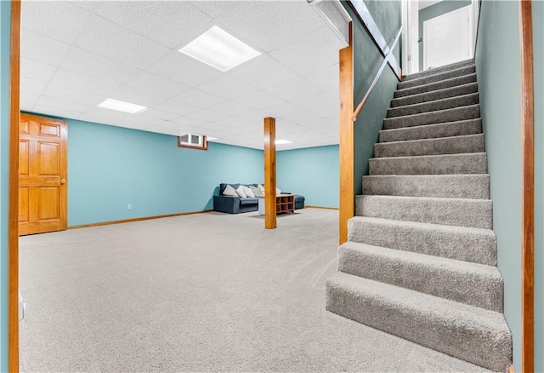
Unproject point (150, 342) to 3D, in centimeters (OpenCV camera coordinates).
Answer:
(-73, 93, 151)

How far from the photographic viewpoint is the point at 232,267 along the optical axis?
2814 millimetres

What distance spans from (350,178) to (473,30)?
10.7 ft

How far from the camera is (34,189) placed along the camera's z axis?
455 cm

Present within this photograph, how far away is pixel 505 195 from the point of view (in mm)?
1353

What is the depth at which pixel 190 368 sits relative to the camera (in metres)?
1.30

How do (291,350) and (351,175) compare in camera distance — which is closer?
(291,350)

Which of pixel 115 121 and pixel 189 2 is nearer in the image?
pixel 189 2

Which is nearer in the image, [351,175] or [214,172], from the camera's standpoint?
[351,175]

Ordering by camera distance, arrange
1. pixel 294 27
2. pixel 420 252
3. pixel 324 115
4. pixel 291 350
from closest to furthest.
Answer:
pixel 291 350, pixel 420 252, pixel 294 27, pixel 324 115

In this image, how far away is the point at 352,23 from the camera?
2.46 meters

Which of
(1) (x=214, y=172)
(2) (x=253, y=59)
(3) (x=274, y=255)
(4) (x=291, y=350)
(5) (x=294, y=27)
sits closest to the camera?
(4) (x=291, y=350)

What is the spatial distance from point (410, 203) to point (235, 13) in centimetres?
216

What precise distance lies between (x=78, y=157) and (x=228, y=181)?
4385 millimetres

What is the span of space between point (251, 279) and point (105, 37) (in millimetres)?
2642

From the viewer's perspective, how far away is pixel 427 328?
143 centimetres

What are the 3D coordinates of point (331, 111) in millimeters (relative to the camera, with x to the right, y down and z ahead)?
(1164, -1465, 4953)

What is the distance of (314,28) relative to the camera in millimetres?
2277

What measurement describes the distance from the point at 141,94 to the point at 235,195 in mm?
4687

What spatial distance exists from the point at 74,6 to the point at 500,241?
3.35 metres

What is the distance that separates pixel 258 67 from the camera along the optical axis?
9.79 ft

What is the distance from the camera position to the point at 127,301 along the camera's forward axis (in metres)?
2.01

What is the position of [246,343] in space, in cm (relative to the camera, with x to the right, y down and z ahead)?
(-15, 94, 150)
